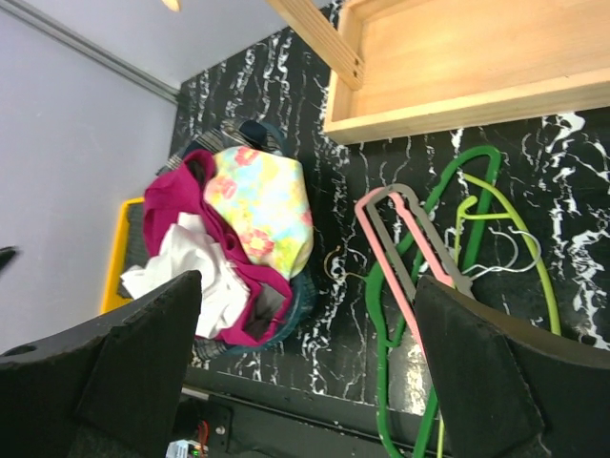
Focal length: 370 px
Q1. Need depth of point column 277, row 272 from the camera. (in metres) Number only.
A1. 0.503

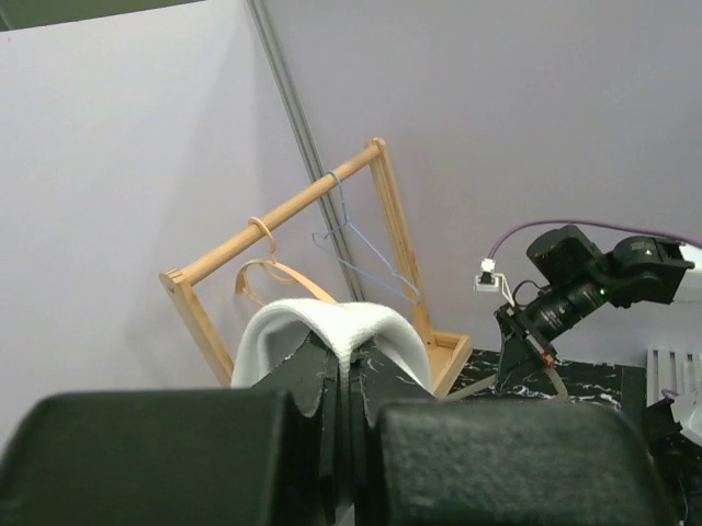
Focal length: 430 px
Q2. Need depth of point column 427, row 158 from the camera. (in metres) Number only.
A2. 0.956

